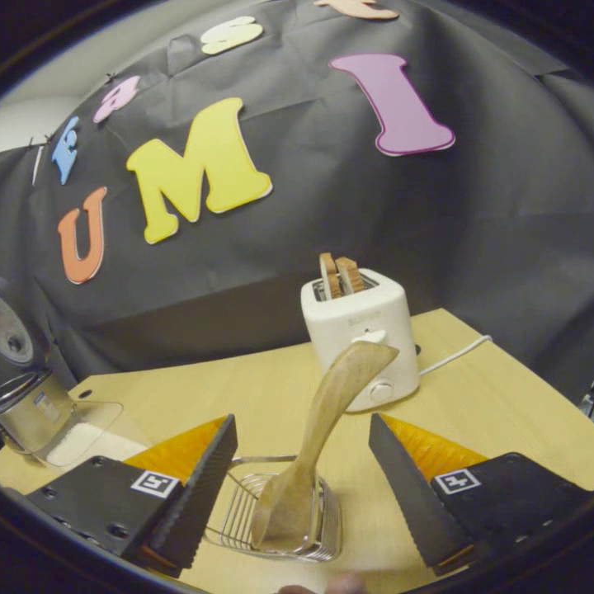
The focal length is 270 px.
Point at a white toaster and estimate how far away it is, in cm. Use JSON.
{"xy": [362, 316], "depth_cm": 29.2}
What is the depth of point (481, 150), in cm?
32.3
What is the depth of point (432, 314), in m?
0.53
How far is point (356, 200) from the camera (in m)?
0.43
